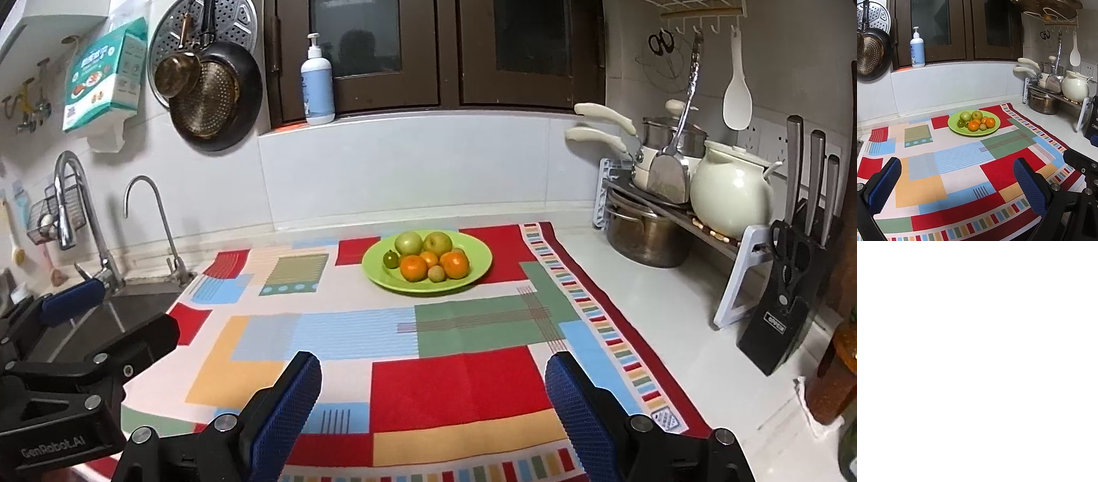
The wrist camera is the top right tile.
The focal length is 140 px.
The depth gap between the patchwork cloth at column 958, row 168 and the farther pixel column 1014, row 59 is 16.2 inches.
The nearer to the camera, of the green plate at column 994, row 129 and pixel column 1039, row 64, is the green plate at column 994, row 129.
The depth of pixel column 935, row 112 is 23.7 inches.
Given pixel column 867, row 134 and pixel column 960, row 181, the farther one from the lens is pixel column 867, row 134.
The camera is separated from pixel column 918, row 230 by 7.3 inches.
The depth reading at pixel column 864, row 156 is 12.9 inches.
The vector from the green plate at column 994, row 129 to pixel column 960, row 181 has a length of 10.0 inches.
